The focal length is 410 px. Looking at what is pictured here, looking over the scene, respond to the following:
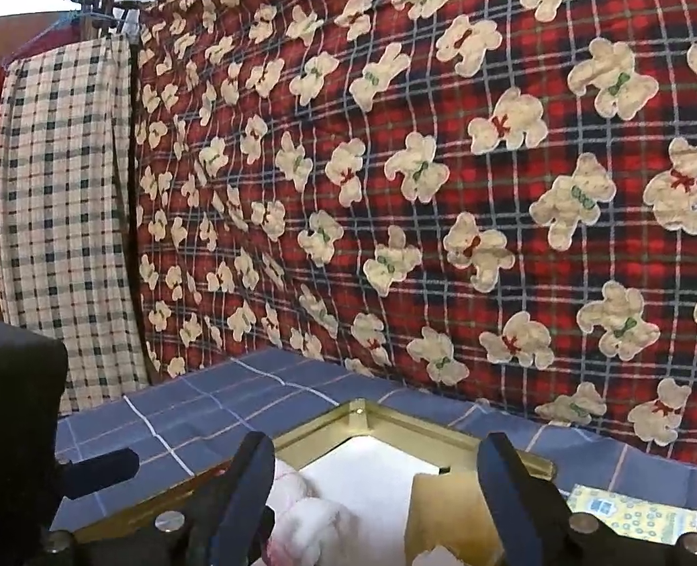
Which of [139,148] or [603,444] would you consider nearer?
[603,444]

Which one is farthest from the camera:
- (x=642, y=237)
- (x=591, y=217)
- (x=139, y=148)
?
(x=139, y=148)

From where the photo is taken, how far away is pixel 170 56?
741 mm

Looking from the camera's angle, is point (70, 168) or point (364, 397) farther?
point (70, 168)

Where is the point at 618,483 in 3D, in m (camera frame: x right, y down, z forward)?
(0.224, 0.161, 0.258)

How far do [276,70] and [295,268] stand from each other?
11.20 inches

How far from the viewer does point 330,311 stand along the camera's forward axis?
1.794 ft

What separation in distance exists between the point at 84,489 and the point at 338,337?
42.0 centimetres

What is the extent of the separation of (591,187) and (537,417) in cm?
23.6

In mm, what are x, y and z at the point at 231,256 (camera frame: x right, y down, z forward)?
(-212, -52, 734)

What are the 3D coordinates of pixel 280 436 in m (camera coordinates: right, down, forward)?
(-0.056, 0.121, 0.312)

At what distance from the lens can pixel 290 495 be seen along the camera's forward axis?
23.4cm

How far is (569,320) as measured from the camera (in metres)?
0.331

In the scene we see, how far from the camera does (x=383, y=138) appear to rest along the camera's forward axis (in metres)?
0.424

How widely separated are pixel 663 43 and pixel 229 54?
61.5cm

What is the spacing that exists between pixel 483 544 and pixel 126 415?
436 mm

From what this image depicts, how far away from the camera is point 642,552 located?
0.178 ft

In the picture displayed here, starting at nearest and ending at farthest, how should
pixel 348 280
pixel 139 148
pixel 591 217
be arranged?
1. pixel 591 217
2. pixel 348 280
3. pixel 139 148

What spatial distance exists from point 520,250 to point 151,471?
39.9 cm

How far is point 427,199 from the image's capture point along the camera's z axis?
0.395m

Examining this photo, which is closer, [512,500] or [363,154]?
[512,500]

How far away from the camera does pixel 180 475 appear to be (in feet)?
1.077

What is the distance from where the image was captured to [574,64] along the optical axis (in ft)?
0.895
